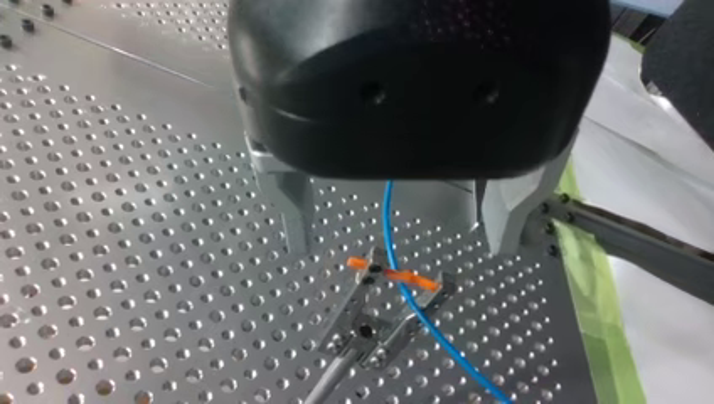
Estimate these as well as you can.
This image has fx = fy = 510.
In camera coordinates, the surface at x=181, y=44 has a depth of 48 centimetres.
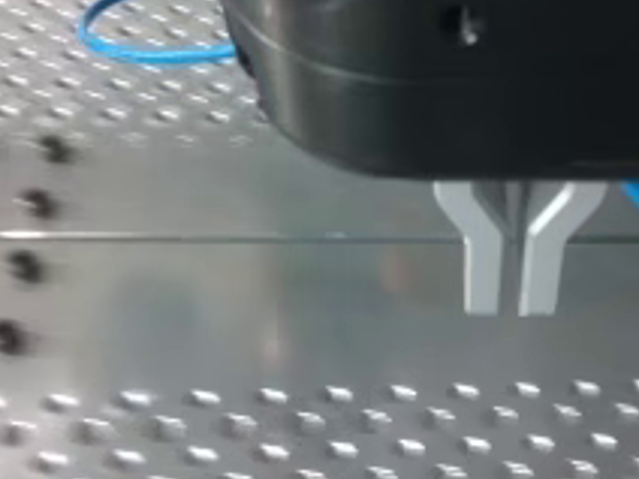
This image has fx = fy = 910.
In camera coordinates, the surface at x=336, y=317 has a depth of 31 centimetres.
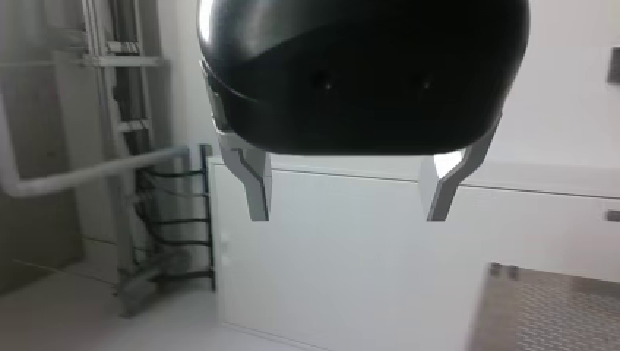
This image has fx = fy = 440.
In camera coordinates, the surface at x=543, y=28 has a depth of 126 centimetres.
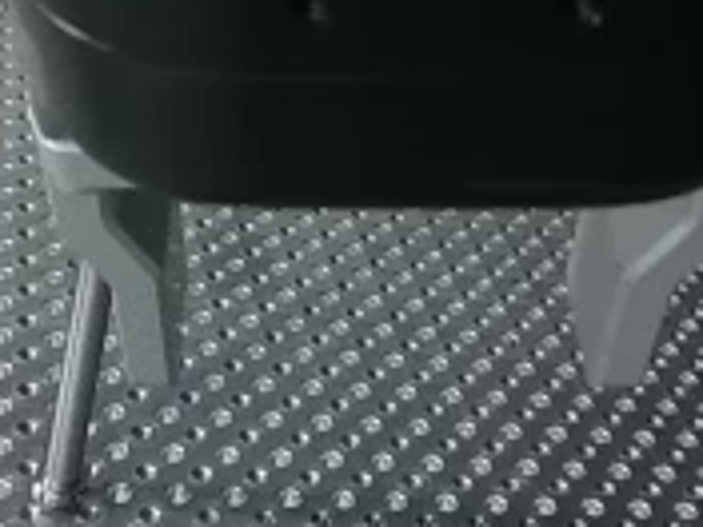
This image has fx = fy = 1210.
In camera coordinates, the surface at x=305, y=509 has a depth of 42 centimetres.
